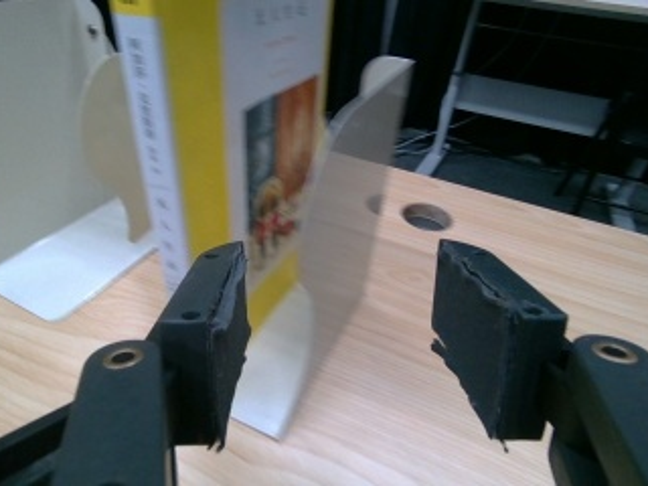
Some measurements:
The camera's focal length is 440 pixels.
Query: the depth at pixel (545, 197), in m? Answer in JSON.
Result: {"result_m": 1.813}
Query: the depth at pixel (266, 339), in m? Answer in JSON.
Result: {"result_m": 0.292}
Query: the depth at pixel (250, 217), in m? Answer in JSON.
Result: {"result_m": 0.237}
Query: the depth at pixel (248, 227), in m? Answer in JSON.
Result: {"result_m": 0.238}
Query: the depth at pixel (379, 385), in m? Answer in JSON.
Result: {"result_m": 0.271}
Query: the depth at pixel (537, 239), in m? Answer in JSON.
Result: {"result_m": 0.421}
